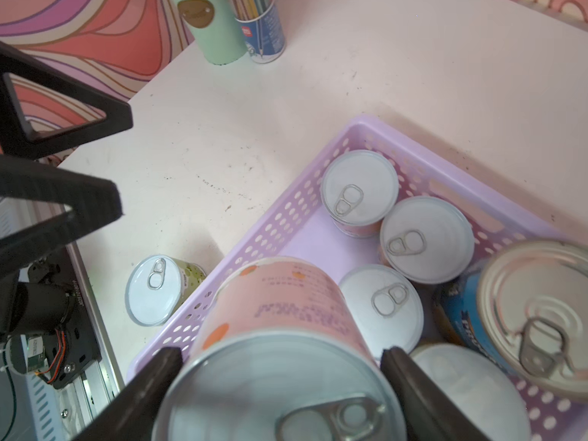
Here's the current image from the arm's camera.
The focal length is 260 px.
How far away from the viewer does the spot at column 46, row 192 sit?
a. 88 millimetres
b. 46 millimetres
a
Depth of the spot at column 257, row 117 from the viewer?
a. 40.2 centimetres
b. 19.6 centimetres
a
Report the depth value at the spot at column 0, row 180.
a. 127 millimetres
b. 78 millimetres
b
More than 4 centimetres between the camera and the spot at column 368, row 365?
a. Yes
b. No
a
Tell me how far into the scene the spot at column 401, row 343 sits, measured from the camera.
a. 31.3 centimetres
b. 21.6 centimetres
b
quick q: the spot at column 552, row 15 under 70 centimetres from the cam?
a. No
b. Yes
b
